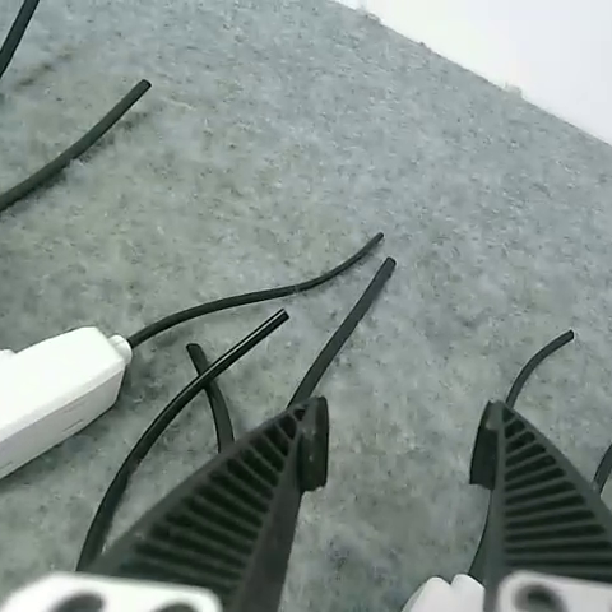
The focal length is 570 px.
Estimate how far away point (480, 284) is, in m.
0.290
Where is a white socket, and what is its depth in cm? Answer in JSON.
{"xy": [35, 395], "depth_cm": 15.9}
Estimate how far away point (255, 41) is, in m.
0.357
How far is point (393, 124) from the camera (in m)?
0.353
